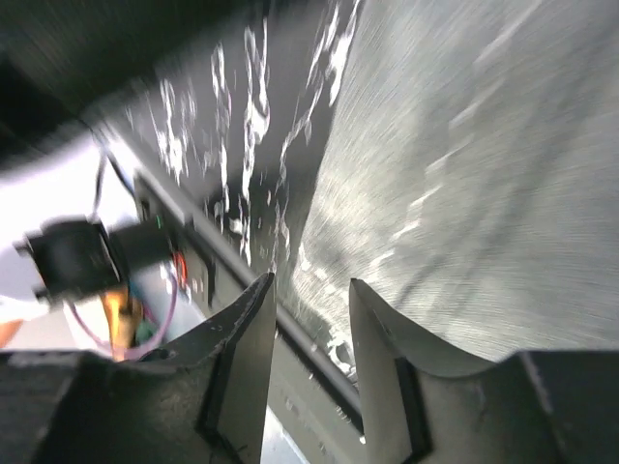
The surface at (81, 198) lies at roughly 70 cm from the camera.
Of the pair the surface at (119, 423) and the surface at (530, 139), the one farther out is the surface at (530, 139).
Between the surface at (328, 205) and the surface at (530, 139), the distance is 12 cm.
